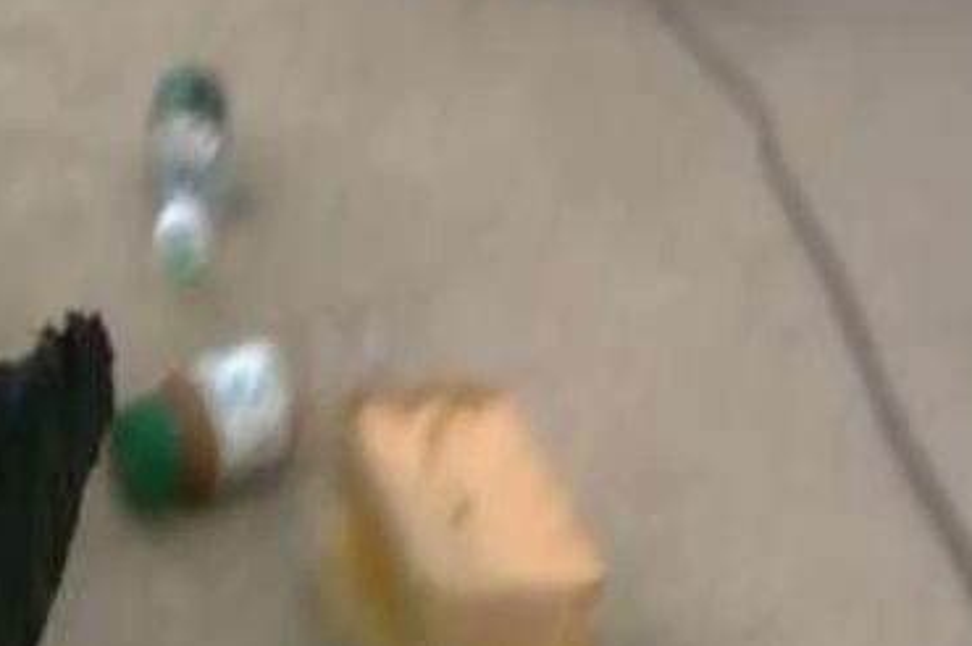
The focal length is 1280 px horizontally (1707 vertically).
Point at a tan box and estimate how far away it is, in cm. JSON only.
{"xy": [455, 547], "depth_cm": 54.9}
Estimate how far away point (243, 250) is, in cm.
87.2
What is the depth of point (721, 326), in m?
0.969
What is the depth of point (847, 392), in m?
0.937
